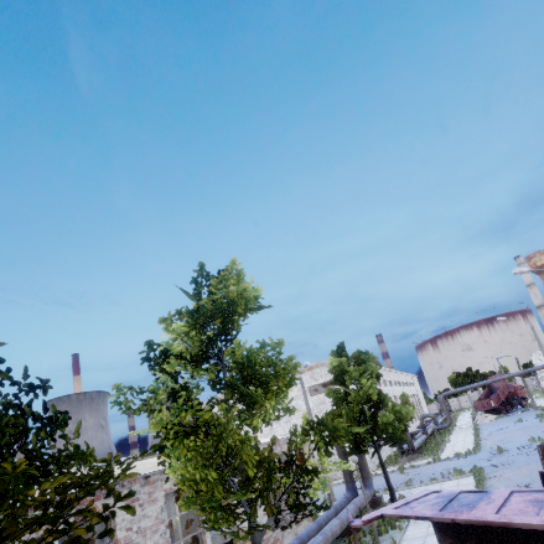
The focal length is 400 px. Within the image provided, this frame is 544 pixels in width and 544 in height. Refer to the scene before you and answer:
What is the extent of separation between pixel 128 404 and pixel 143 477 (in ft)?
13.8

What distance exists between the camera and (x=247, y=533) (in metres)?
7.52

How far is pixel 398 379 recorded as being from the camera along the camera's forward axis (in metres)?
69.0

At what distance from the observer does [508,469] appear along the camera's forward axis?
2155 centimetres

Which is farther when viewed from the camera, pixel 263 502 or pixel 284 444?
pixel 284 444

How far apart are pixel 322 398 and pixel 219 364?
3290cm

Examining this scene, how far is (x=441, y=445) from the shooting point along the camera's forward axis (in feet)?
129

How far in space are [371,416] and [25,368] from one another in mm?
19124

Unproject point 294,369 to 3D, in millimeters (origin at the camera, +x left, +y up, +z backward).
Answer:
(-550, -2379, -9241)

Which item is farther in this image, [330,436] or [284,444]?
[284,444]

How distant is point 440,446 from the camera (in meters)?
37.4

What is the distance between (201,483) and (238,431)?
116 centimetres

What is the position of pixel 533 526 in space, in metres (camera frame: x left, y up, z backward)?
(-3.23, -3.15, -4.45)

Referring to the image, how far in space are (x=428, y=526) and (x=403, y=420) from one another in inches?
224

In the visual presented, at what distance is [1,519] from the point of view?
460 cm

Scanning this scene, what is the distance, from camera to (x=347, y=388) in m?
21.9

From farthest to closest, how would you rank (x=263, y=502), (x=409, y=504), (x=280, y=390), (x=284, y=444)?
(x=284, y=444) → (x=280, y=390) → (x=263, y=502) → (x=409, y=504)

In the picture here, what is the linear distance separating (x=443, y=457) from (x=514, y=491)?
31173 mm

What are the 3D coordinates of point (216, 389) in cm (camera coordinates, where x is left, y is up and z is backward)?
(133, -293, -959)

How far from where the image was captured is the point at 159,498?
494 inches

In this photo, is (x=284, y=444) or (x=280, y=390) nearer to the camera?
(x=280, y=390)

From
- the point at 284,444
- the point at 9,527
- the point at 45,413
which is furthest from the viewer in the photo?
the point at 284,444

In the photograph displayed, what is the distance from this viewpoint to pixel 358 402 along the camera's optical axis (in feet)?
68.8
